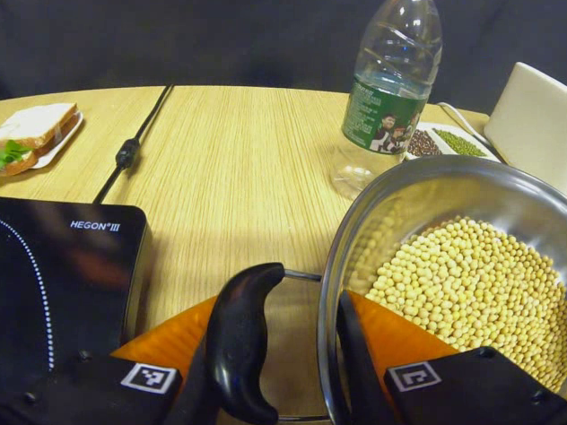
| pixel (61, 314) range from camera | 109 millimetres |
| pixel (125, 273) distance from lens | 136 millimetres |
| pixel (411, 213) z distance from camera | 201 millimetres |
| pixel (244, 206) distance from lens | 247 millimetres |
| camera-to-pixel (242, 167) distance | 283 millimetres |
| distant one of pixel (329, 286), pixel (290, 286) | Pixel (290, 286) |
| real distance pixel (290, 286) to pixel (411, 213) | 109 millimetres |
